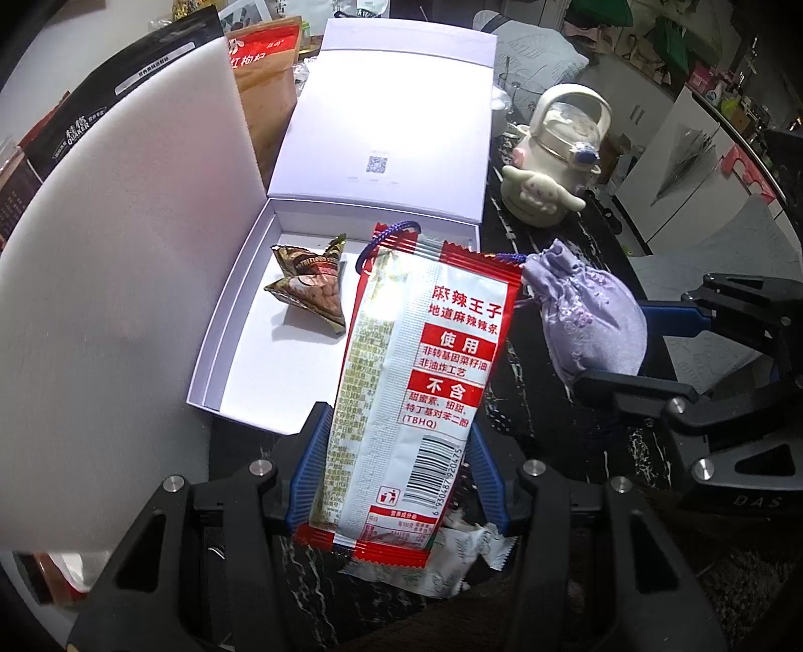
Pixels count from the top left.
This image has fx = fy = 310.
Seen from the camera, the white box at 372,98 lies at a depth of 282 millimetres.
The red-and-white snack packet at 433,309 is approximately 46 millimetres in width.
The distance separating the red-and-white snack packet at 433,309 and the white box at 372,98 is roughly 312 millimetres.
